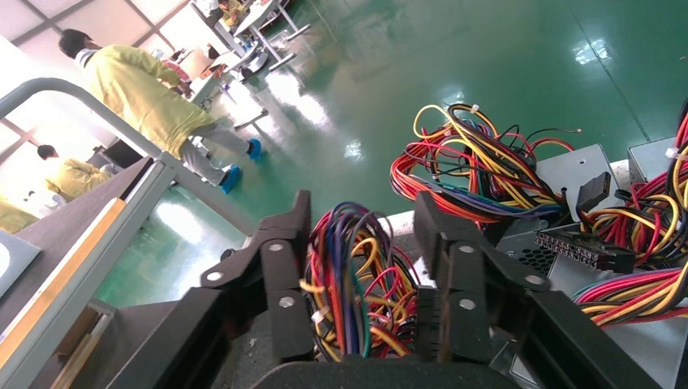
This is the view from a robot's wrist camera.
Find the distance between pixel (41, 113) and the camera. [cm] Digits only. 457
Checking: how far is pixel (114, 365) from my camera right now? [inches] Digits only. 62
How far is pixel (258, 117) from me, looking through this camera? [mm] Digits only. 4190
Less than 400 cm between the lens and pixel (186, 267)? yes
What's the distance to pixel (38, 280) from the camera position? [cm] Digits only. 68
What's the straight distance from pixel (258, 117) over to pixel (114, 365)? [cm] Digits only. 313
